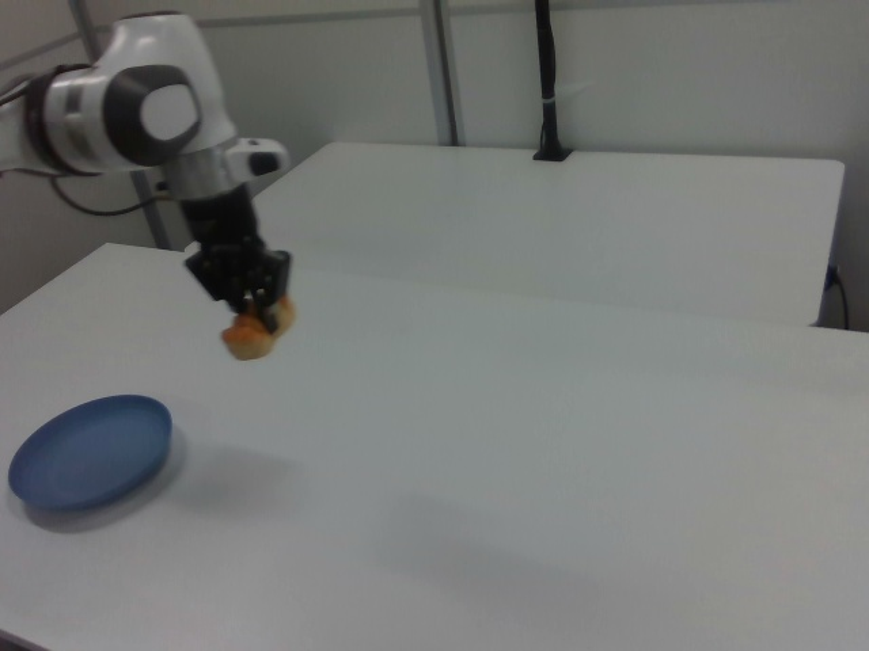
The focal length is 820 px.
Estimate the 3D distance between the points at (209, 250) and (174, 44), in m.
0.230
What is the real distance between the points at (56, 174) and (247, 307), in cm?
25.8
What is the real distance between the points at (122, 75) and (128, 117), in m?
0.040
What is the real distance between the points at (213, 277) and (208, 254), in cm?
4.0
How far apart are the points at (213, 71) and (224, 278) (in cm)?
22.7
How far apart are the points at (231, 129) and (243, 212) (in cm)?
8.7
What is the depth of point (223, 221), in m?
0.871
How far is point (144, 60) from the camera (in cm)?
75.9
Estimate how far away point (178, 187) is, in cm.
85.0
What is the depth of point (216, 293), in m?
0.955
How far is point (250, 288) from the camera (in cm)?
92.0
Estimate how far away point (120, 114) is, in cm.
72.5
